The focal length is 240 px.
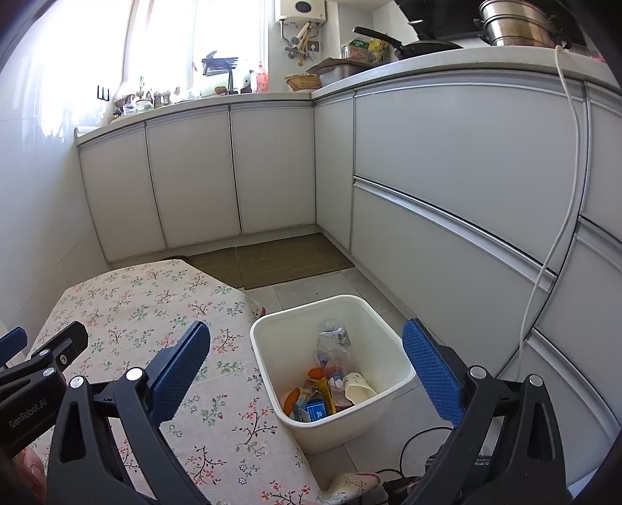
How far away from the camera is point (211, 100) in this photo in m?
0.838

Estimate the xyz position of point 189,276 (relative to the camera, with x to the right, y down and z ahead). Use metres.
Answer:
(-0.293, 0.050, 0.555)

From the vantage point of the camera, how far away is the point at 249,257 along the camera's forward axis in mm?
1160

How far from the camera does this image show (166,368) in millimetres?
69

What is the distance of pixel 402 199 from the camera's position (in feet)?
2.011

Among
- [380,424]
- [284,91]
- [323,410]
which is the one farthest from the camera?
[284,91]

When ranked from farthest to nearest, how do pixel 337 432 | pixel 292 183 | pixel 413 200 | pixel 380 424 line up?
pixel 292 183 → pixel 413 200 → pixel 380 424 → pixel 337 432

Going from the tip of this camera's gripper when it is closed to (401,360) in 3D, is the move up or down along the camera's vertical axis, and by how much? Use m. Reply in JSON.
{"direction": "down", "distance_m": 0.132}

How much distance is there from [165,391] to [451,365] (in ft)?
0.335

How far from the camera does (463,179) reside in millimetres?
401

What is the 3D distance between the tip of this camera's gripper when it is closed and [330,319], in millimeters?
351

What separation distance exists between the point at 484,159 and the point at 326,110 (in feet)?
2.543

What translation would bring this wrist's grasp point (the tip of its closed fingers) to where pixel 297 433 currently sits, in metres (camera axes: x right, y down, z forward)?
(-0.012, 0.205, 0.135)

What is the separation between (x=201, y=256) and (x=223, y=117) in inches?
27.74

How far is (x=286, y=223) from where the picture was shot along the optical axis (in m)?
1.262

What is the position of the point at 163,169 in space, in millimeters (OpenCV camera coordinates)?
(-657, -406, 913)

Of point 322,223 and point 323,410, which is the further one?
point 322,223

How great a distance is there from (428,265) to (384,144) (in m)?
0.368

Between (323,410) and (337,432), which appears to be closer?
(337,432)

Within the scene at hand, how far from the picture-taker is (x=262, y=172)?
43.04 inches

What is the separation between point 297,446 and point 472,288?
45.3 cm

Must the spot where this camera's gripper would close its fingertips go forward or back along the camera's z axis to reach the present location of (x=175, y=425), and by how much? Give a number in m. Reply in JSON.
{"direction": "forward", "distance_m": 0.098}

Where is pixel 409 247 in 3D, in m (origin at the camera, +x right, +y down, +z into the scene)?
(0.286, -0.027, 0.621)

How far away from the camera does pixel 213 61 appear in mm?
970

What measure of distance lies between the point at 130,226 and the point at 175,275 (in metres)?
0.715

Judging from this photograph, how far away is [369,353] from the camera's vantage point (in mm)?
444

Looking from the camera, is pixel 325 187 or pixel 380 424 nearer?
pixel 380 424
